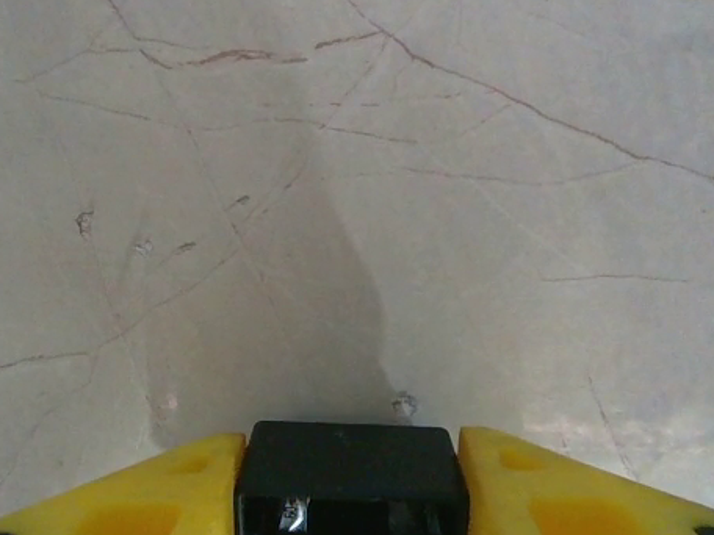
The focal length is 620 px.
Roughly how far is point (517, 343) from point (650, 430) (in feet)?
0.095

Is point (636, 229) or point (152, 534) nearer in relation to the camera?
point (152, 534)

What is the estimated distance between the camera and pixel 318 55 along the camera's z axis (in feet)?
0.299

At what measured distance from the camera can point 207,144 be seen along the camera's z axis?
9.4 cm

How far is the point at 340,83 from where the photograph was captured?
92 mm

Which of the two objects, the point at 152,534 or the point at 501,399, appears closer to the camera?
the point at 152,534

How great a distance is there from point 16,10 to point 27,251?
3.7cm

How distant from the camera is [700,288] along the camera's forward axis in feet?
0.333

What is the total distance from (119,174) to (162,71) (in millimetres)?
17

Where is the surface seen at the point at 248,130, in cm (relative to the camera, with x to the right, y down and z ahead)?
(-1.7, -2.1, 9.4)

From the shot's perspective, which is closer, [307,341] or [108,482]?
[108,482]

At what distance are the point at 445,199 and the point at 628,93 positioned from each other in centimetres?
3.2

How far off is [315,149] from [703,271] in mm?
66

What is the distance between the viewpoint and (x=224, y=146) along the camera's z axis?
0.094m

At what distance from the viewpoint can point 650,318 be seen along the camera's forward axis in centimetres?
10.3

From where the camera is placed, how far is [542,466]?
0.262ft

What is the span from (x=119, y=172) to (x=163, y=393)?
0.123 feet

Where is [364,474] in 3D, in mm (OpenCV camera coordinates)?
(1, 29, 86)

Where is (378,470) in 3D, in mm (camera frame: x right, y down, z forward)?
(3, 28, 87)

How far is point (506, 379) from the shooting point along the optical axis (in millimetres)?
105

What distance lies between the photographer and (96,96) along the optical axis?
9.2 centimetres
